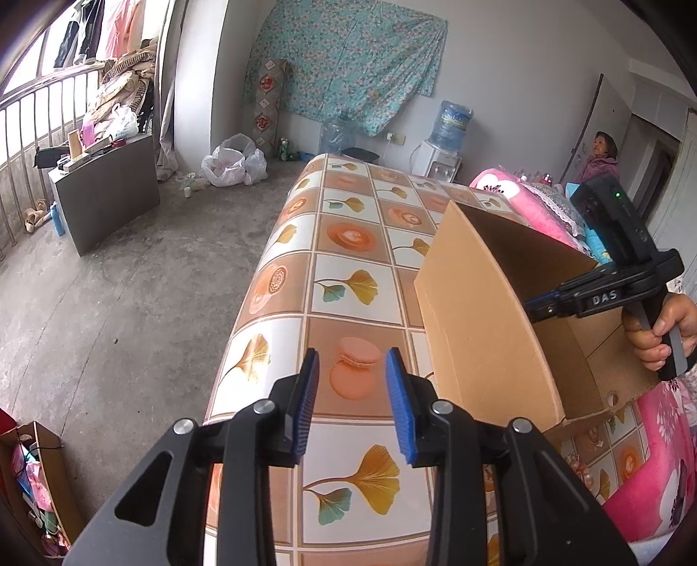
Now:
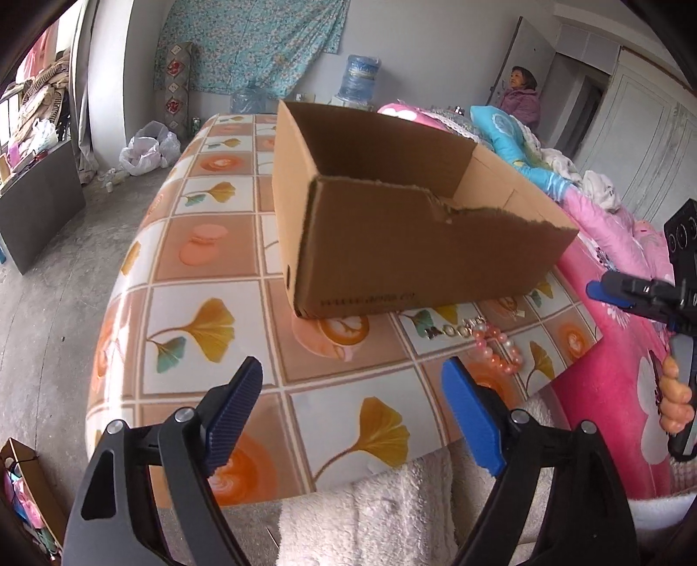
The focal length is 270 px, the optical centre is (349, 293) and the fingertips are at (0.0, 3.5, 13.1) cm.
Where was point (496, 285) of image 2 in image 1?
[589, 419]
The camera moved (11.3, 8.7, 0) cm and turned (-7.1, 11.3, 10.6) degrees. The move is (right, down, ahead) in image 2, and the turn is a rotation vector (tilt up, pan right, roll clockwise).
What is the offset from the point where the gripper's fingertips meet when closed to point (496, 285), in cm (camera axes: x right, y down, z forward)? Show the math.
Same point in image 1: (589, 419)
Lens distortion: too large to triangulate
Estimated depth ~ 25.8 cm
Right of the camera ~ 15.9 cm
Down from the camera ~ -0.9 cm
Offset = (right, down, depth) - fingertips = (15.9, -0.9, 25.8) - (0.0, 3.5, 13.1) = (15.9, -4.4, 12.7) cm
If I closed now, would that point be between the fingertips? no
